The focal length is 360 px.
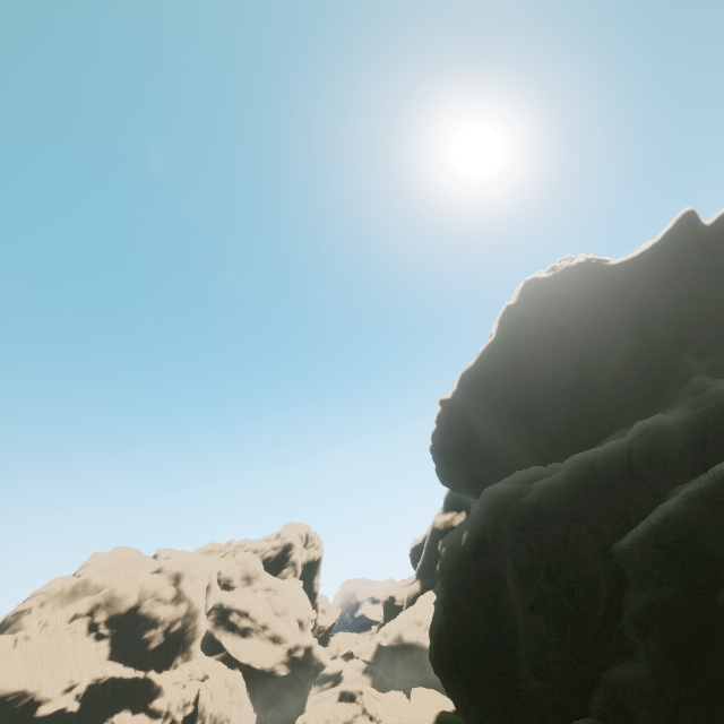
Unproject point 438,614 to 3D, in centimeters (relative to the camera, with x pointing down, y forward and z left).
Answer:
(1982, 2838, -599)

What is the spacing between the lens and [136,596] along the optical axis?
71062 millimetres

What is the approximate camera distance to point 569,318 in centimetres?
3981

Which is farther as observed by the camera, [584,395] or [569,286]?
[569,286]

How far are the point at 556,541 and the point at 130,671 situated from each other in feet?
248

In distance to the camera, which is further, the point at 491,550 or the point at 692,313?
the point at 692,313

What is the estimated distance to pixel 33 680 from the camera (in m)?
53.9

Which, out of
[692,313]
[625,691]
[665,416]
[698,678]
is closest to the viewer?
[698,678]

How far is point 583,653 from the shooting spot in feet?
68.3

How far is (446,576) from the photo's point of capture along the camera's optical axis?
1082 inches

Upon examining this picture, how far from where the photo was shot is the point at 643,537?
18062mm

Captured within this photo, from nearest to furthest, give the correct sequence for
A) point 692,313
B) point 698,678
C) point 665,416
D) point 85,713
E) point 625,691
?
1. point 698,678
2. point 625,691
3. point 665,416
4. point 692,313
5. point 85,713

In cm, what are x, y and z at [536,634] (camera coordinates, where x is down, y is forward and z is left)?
(1652, 2198, -1061)

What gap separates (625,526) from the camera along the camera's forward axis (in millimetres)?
22297

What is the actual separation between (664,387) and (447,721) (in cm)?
3939

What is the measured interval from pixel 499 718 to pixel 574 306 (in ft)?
121

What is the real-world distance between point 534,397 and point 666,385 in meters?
11.3

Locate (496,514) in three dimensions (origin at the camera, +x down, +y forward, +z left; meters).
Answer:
(11.07, 26.33, -9.75)

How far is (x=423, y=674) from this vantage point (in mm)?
77375

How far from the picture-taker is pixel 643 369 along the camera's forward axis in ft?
120

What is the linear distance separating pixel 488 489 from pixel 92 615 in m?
80.0

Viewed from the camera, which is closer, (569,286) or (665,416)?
(665,416)

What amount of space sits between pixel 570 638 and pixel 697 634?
687 centimetres
